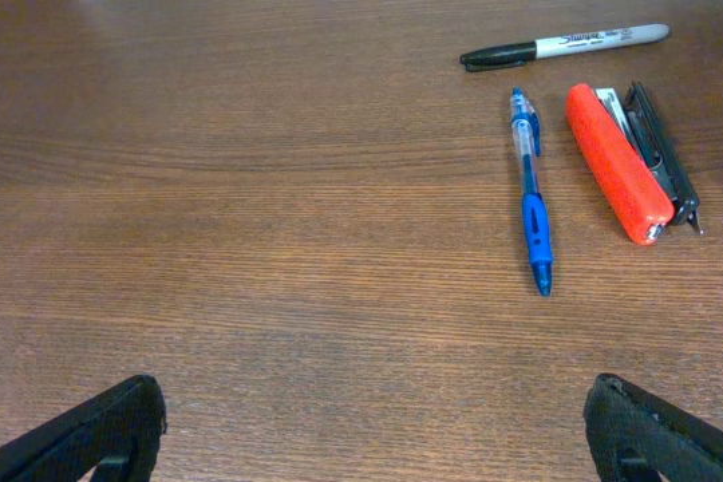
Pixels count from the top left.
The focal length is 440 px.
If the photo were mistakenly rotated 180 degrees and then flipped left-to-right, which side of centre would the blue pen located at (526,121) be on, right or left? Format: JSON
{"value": "right"}

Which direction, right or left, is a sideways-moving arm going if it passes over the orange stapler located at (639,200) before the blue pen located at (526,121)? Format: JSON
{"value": "left"}

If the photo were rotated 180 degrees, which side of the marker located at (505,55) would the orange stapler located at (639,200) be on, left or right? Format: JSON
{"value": "left"}

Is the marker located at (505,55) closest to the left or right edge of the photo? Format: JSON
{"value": "right"}

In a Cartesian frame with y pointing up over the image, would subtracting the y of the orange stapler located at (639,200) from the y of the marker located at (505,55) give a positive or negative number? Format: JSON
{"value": "positive"}

